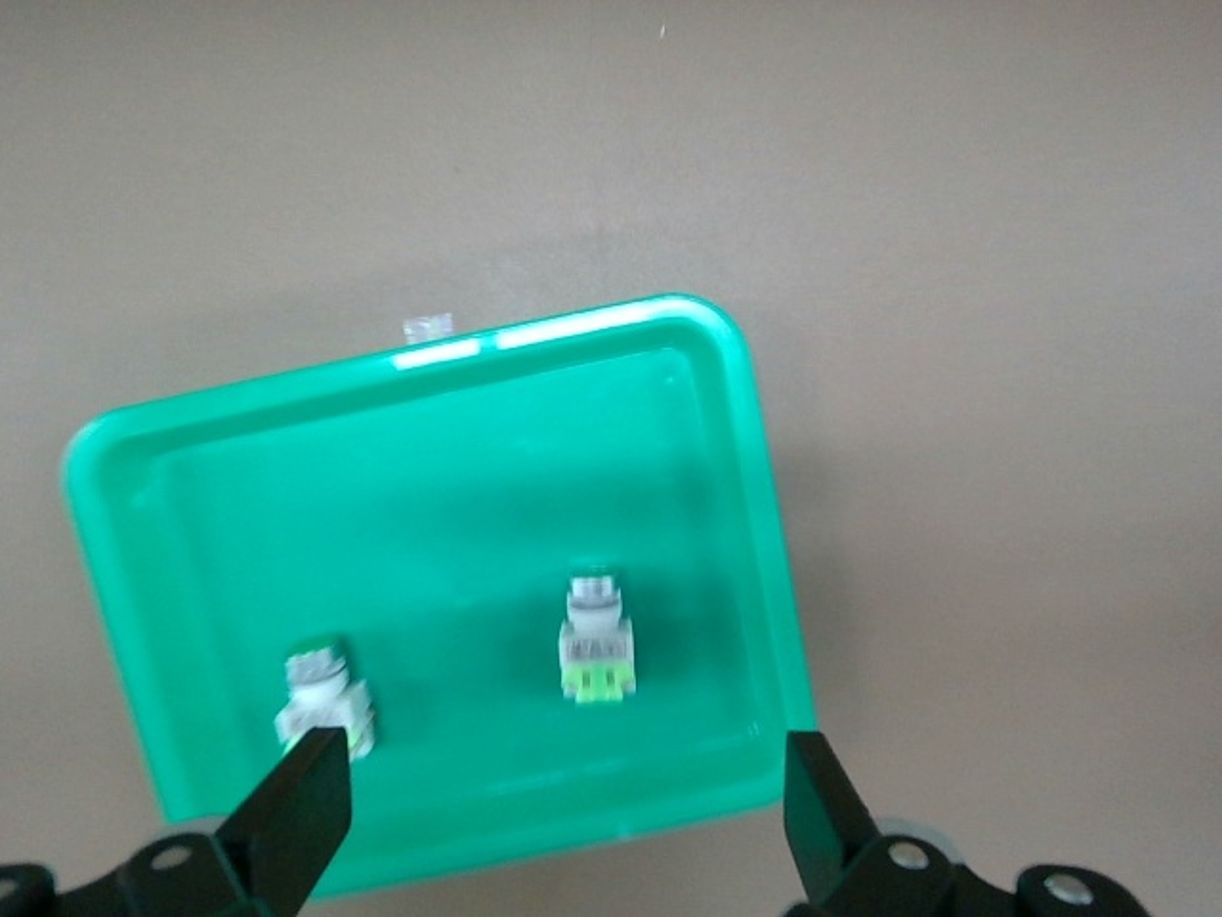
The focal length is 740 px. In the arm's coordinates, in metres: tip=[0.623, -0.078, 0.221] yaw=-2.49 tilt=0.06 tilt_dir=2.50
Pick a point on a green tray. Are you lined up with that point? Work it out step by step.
Green tray: pixel (405, 501)
Going straight down, the gripper lands at: (590, 523)
Error right in the image ≈ -0.095 m
Error up in the image ≈ 0.014 m
Image right, in the arm's axes = (cos(yaw), sin(yaw)) = (cos(-2.49), sin(-2.49)) = (-0.795, -0.606)
Image up, in the arm's axes = (-sin(yaw), cos(yaw)) = (0.606, -0.795)
Move = error right * image right + error up * image up = -0.095 * (-0.795, -0.606) + 0.014 * (0.606, -0.795) = (0.084, 0.046) m
Target = tip + move = (0.623, -0.078) + (0.084, 0.046) = (0.707, -0.032) m
Distance to move = sqrt(0.084^2 + 0.046^2) = 0.096 m
Lined up (within 0.02 m)? 0.096 >= 0.02, so no
